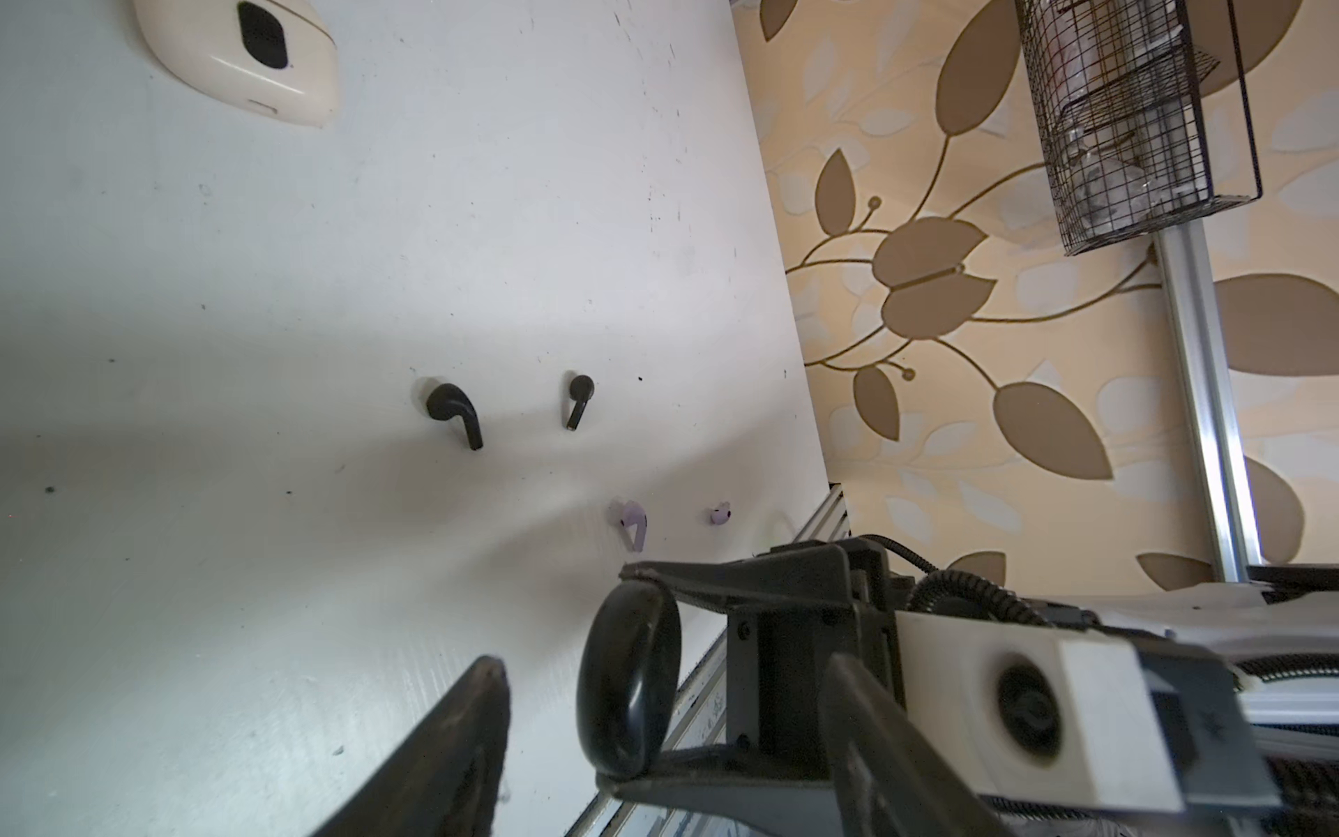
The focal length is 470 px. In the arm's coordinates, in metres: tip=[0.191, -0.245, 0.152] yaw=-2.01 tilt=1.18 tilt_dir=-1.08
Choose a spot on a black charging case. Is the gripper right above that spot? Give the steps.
Black charging case: pixel (626, 681)
Going straight down, the gripper lands at: (338, 657)
Offset right in the picture ≈ 0.018 m
Offset up in the picture ≈ -0.003 m
Picture right, in the arm's axes = (cos(yaw), sin(yaw)) = (cos(-2.01), sin(-2.01)) = (-0.425, -0.905)
Picture up, in the arm's axes = (-sin(yaw), cos(yaw)) = (0.905, -0.425)
Move = offset right × picture right + offset up × picture up = 0.018 × (-0.425, -0.905) + (-0.003) × (0.905, -0.425) = (-0.010, -0.015) m
New position = tip + move = (0.191, -0.245) + (-0.010, -0.015) = (0.181, -0.260) m
Distance to move = √((-0.010)² + (-0.015)²) = 0.018 m
Lined up (within 0.02 m)? 0.018 < 0.02, so yes
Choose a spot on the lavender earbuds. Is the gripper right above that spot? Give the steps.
Lavender earbuds: pixel (637, 519)
Going straight down, the gripper lands at: (338, 657)
Offset right in the picture ≈ 0.151 m
Offset up in the picture ≈ 0.066 m
Picture right, in the arm's axes = (cos(yaw), sin(yaw)) = (cos(-2.01), sin(-2.01)) = (-0.425, -0.905)
Picture up, in the arm's axes = (-sin(yaw), cos(yaw)) = (0.905, -0.425)
Move = offset right × picture right + offset up × picture up = 0.151 × (-0.425, -0.905) + 0.066 × (0.905, -0.425) = (-0.004, -0.165) m
New position = tip + move = (0.191, -0.245) + (-0.004, -0.165) = (0.187, -0.410) m
Distance to move = √((-0.004)² + (-0.165)²) = 0.165 m
Lined up (within 0.02 m)? 0.165 ≥ 0.02, so no
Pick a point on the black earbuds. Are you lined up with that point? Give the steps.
Black earbuds: pixel (452, 413)
Going straight down, the gripper lands at: (338, 657)
Offset right in the picture ≈ 0.020 m
Offset up in the picture ≈ 0.091 m
Picture right, in the arm's axes = (cos(yaw), sin(yaw)) = (cos(-2.01), sin(-2.01)) = (-0.425, -0.905)
Picture up, in the arm's axes = (-sin(yaw), cos(yaw)) = (0.905, -0.425)
Move = offset right × picture right + offset up × picture up = 0.020 × (-0.425, -0.905) + 0.091 × (0.905, -0.425) = (0.074, -0.057) m
New position = tip + move = (0.191, -0.245) + (0.074, -0.057) = (0.265, -0.302) m
Distance to move = √(0.074² + (-0.057)²) = 0.093 m
Lined up (within 0.02 m)? 0.093 ≥ 0.02, so no
